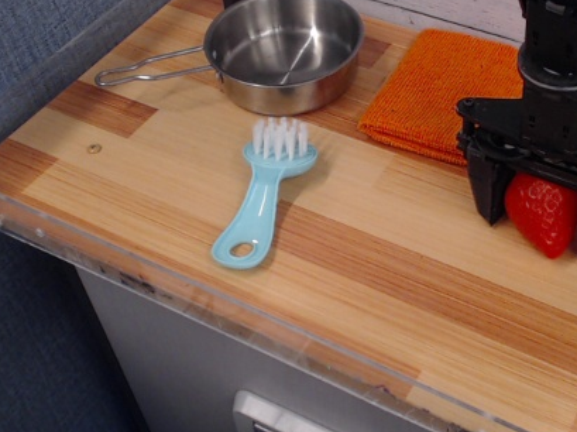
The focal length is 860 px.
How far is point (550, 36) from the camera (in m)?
0.353
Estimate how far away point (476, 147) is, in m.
0.422
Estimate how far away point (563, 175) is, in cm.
41.1
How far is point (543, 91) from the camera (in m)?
0.362
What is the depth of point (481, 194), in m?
0.438
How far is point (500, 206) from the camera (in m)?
0.451
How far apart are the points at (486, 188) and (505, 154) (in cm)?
2.1
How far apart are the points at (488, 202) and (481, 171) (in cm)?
2.2
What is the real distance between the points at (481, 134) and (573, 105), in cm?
6.4
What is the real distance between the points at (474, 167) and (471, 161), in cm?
0.4
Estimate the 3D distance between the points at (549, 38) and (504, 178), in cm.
10.5
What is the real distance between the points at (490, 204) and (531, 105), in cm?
7.4
